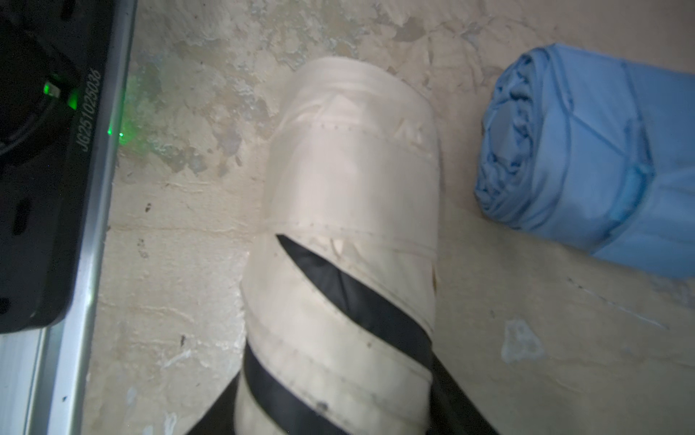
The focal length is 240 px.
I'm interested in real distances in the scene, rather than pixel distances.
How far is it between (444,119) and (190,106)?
0.133 meters

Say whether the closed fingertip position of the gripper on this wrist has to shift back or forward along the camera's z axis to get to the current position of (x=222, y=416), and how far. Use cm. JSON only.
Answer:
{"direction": "back", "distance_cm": 3.4}

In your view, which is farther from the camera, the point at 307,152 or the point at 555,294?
the point at 555,294

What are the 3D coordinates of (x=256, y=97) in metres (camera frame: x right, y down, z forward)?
(-0.046, -0.058, 0.130)

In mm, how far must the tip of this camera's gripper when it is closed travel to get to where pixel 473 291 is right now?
60

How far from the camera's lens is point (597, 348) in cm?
10.1

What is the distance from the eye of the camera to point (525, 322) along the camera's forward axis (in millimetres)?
103

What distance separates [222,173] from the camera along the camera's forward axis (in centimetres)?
12.0

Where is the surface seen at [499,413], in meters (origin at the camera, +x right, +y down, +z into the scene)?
(0.061, 0.072, 0.095)

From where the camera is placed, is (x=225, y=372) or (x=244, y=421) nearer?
(x=244, y=421)

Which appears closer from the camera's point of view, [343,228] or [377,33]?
[343,228]

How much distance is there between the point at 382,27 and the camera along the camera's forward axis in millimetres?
140

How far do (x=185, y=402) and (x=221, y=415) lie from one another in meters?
0.054

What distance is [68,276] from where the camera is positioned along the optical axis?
109 mm

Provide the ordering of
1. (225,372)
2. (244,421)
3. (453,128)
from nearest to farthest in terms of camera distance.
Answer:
1. (244,421)
2. (225,372)
3. (453,128)

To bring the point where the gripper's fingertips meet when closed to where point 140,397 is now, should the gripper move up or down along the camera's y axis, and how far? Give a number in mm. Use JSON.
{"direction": "down", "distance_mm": 18}

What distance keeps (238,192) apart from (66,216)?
77 mm

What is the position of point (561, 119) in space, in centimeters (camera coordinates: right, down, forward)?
(7.2, -3.0, 8.0)

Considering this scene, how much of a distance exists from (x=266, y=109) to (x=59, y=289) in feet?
0.388

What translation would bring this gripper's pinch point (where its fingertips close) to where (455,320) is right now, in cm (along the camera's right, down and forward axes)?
(4.7, -0.9, 0.8)

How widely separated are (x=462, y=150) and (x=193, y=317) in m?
0.144

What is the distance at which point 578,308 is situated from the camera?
0.104 metres

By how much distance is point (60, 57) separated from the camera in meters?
0.126

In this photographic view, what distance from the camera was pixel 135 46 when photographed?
0.139 meters

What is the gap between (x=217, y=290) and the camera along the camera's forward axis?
0.107 metres

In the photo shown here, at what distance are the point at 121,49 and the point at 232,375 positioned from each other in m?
0.174

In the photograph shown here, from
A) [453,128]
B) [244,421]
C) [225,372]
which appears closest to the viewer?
[244,421]
